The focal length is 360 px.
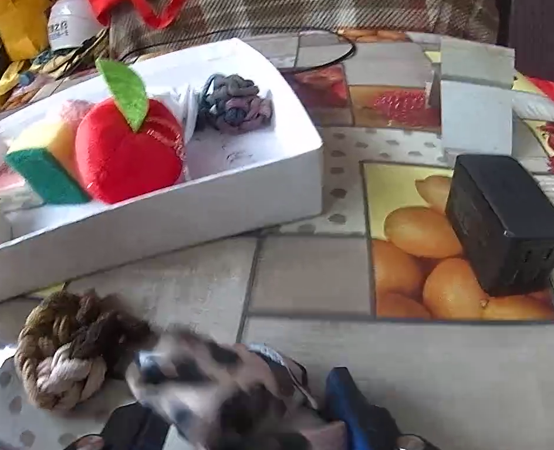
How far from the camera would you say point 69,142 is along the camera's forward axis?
0.615 ft

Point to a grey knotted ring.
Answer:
[234, 100]

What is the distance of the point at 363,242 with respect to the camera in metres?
0.18

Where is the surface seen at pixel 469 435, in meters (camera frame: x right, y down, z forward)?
(0.071, 0.071, 0.100)

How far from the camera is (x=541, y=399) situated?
10.3 centimetres

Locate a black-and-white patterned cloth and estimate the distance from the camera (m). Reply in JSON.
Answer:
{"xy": [237, 411], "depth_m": 0.080}

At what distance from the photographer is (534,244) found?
12.2 cm

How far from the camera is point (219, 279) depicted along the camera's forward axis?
166mm

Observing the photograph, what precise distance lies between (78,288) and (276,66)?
32.8 centimetres

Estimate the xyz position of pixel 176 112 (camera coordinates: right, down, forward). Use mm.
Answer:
(-65, -77, 230)

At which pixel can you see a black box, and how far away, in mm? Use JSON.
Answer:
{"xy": [507, 229], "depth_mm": 126}

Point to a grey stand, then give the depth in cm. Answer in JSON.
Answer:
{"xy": [478, 106], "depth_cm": 21.5}

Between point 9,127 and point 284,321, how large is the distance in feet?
1.22

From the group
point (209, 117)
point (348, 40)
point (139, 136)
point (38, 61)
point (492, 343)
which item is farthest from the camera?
point (38, 61)

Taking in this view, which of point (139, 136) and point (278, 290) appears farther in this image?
point (139, 136)

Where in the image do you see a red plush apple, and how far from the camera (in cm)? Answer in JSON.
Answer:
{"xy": [131, 153], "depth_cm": 17.7}

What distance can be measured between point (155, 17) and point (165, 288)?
62.0 cm

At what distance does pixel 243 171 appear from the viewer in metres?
0.16

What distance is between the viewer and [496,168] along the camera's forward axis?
0.515 ft

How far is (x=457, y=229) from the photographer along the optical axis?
0.565ft

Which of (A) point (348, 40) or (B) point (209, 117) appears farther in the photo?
(A) point (348, 40)

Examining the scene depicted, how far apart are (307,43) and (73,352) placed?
0.46 m

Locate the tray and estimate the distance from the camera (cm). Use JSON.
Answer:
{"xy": [254, 188], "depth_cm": 16.5}
